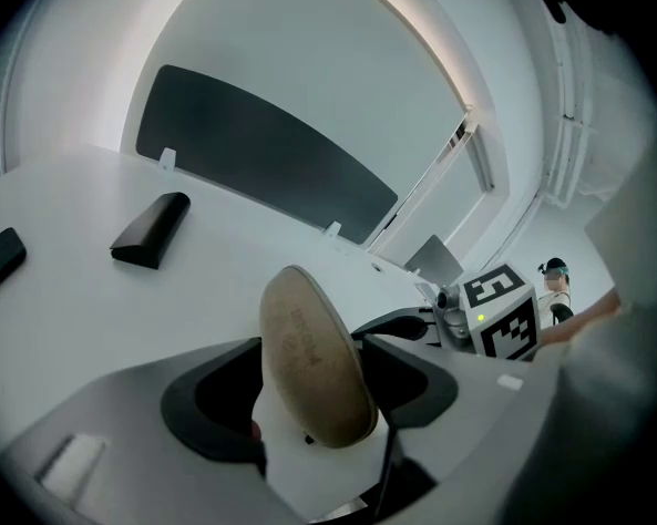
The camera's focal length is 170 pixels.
[request] Need to know the nearer one: the spot at pixel (206, 331) or the spot at pixel (192, 199).
[reply] The spot at pixel (206, 331), it seems.
[request] Need to know the nearer one: the spot at pixel (257, 245) or the spot at pixel (297, 247).
[reply] The spot at pixel (257, 245), it seems.
[request] Need to know the nearer one: the spot at pixel (297, 110) or the spot at pixel (455, 322).
[reply] The spot at pixel (455, 322), it seems.
[request] Check whether the distance from the camera to the spot at pixel (253, 199) is below 200mm. Answer yes or no.
[reply] no
[request] In the actual world, the spot at pixel (297, 247) is how far from the spot at pixel (297, 110)? Report lengths in millimeters. A rough figure will do.
[reply] 469mm
